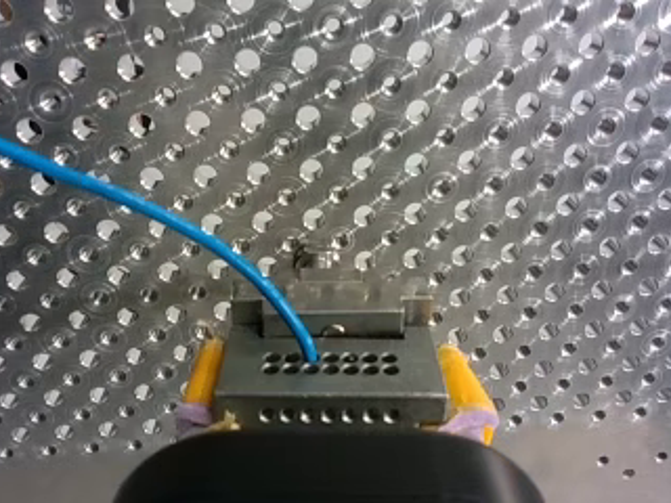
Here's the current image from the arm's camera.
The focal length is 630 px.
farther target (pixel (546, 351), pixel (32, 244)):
pixel (546, 351)
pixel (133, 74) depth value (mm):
218
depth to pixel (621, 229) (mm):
256
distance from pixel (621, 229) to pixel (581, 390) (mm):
81
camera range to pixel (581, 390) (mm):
291
